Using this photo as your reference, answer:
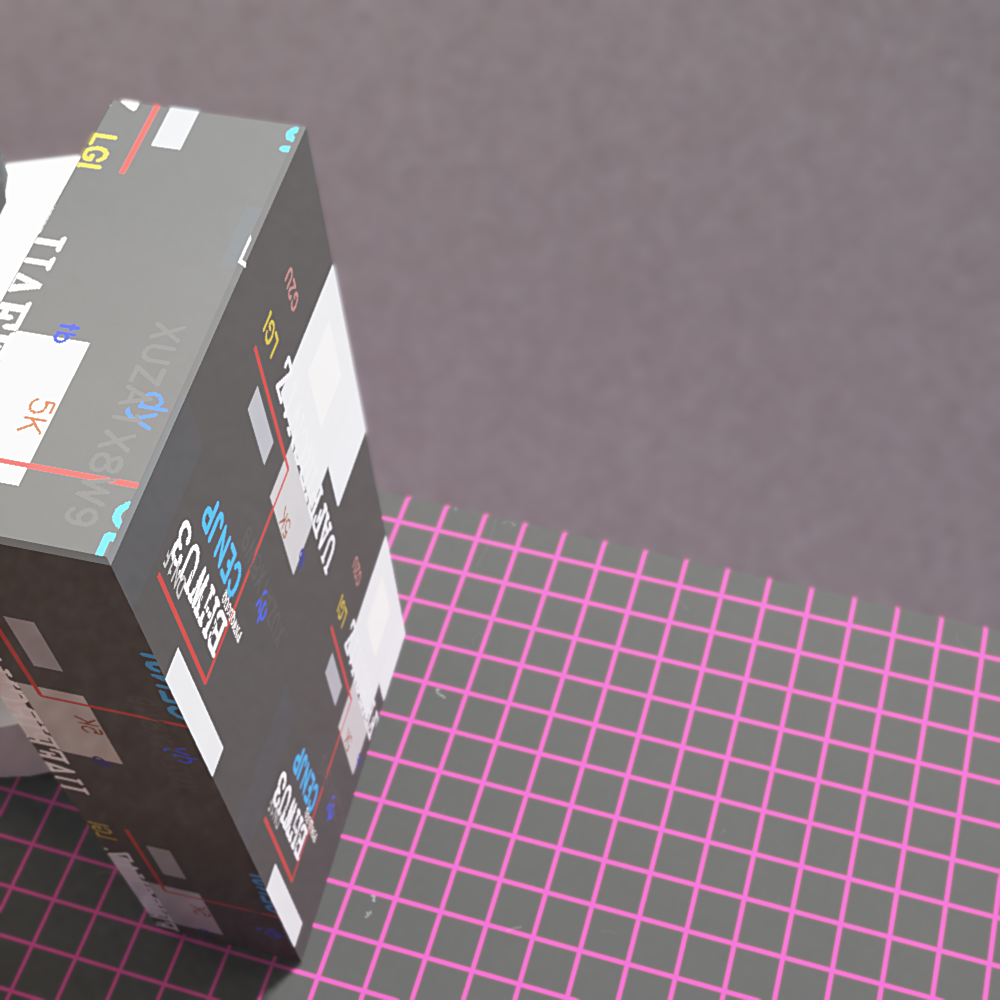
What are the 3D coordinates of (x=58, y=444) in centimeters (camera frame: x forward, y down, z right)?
(22.6, -0.8, -6.4)

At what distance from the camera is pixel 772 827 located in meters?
0.37

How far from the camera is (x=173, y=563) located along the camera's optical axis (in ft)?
0.78

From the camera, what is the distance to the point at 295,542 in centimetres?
29.8

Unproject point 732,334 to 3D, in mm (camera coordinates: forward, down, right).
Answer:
(813, -87, 122)

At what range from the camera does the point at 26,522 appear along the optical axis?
0.22 m

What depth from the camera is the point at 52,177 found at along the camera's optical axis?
12.50 inches

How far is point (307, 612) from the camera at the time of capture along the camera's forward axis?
0.31 m

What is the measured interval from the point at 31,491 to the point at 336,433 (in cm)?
9.8

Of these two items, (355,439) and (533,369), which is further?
(533,369)

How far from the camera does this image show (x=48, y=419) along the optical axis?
229 millimetres

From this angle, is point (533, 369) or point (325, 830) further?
point (533, 369)

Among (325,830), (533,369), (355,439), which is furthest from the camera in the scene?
(533,369)

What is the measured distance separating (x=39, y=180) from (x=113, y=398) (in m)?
0.11

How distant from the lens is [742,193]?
73.0 cm

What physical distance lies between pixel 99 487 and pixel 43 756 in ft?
0.28

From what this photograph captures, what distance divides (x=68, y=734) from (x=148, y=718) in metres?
0.02

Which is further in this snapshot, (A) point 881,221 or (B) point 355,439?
(A) point 881,221

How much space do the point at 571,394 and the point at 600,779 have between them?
0.53 meters

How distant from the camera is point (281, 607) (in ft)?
0.97

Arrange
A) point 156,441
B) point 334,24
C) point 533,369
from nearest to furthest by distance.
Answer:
1. point 156,441
2. point 334,24
3. point 533,369

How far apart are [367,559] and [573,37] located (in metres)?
0.40

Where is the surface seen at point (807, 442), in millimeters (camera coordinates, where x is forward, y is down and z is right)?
(869, -32, 172)
